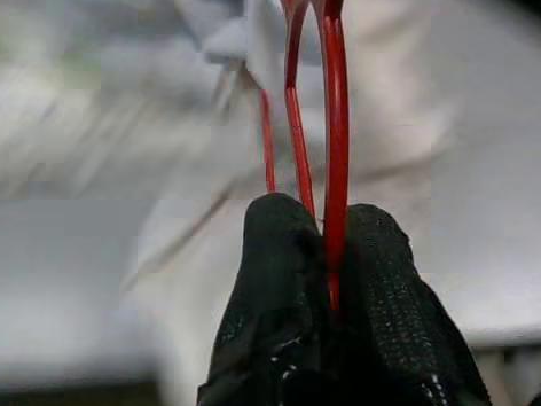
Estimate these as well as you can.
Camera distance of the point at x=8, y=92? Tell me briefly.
Roughly 32.0 centimetres from the viewpoint.
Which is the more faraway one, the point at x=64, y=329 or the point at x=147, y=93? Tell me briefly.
The point at x=147, y=93 is farther.
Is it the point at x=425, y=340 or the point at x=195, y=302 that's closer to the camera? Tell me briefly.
The nearer one is the point at x=425, y=340.
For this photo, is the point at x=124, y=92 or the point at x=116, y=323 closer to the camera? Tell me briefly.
The point at x=116, y=323.
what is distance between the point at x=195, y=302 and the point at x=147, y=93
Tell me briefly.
My estimate is 16.9 centimetres.
